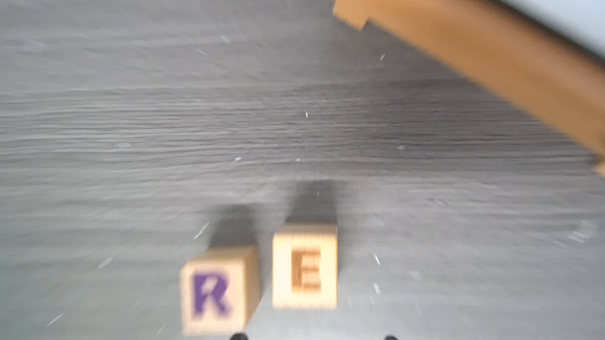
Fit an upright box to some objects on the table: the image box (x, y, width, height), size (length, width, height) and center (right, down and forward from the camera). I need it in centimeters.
wooden letter block: [273, 225, 65, 84], [3.5, 3.1, 3.0], [0.3, 4.3, 17.5] cm

